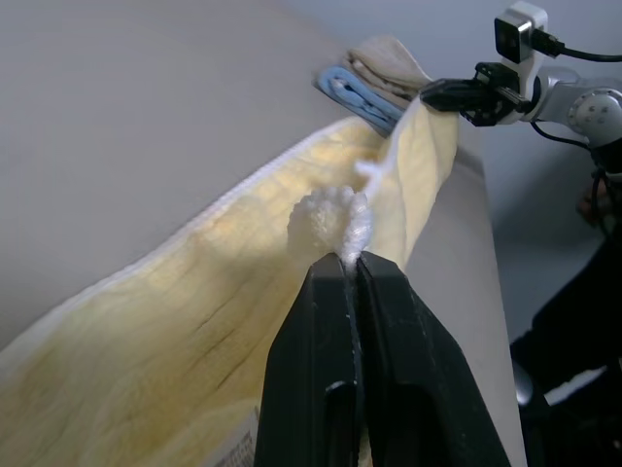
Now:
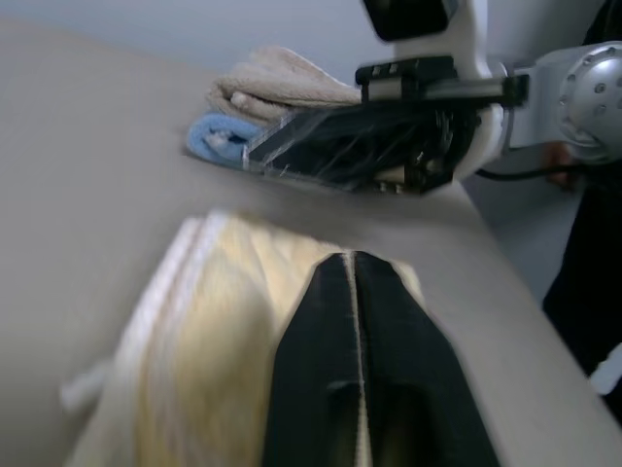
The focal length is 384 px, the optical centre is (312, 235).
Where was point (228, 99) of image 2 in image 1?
[351, 62]
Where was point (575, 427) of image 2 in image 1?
[471, 269]
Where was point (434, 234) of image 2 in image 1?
[446, 185]
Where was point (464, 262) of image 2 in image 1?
[456, 202]
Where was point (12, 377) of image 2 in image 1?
[249, 140]
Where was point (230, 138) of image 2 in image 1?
[345, 85]
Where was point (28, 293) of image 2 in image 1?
[249, 117]
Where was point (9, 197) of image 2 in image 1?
[234, 75]
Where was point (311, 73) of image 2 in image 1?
[408, 63]
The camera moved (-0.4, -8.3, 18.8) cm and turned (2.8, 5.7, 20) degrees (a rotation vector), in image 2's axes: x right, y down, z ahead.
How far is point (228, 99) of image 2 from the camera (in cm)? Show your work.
Match in image 1: (351, 62)
Lens distortion: small
Without the rotation = (351, 62) rotated by (-2.8, -5.7, -20) degrees = (256, 87)
Parallax in x = 256 - 228 = 28 px
Pixels from centre = 256 - 312 = -56 px
Depth = (focal length * move right - pixels from centre * move ahead) / parallax = (384 * (-0.4) - (-56) * 18.8) / 28 = (-153.6 - (-1052.8)) / 28 = 899.2 / 28 = 32.1 cm
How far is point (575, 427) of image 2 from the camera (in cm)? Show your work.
Match in image 1: (471, 269)
Lens distortion: small
Without the rotation = (471, 269) rotated by (-2.8, -5.7, -20) degrees = (434, 238)
Parallax in y = 238 - 427 = -189 px
Pixels from centre = 238 - 235 = 3 px
Depth = (focal length * move down - pixels from centre * move ahead) / parallax = (384 * (-8.3) - 3 * 18.8) / (-189) = (-3187.2 - 56.4) / (-189) = -3243.6 / (-189) = 17.2 cm
